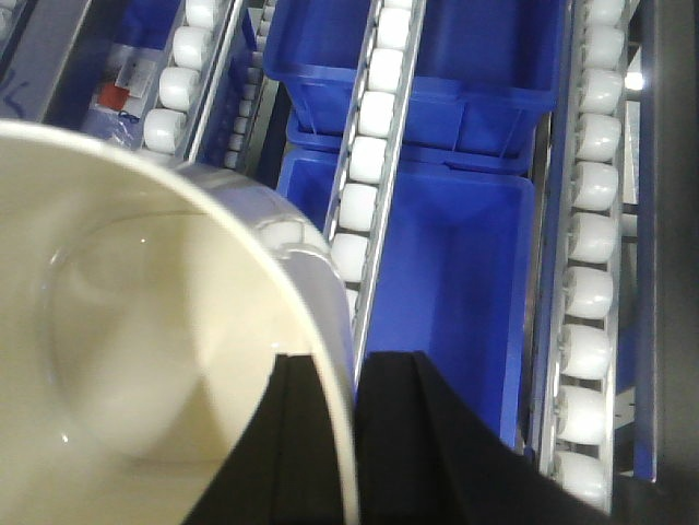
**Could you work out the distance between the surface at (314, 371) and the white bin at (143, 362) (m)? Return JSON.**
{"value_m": 0.101}

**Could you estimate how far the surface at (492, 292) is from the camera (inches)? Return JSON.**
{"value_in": 32.0}

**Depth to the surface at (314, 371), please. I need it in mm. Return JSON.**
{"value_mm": 99}

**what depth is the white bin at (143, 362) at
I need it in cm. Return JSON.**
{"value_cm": 17.9}

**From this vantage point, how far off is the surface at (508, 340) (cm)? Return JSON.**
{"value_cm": 67.0}

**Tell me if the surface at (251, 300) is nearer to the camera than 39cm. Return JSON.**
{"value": true}

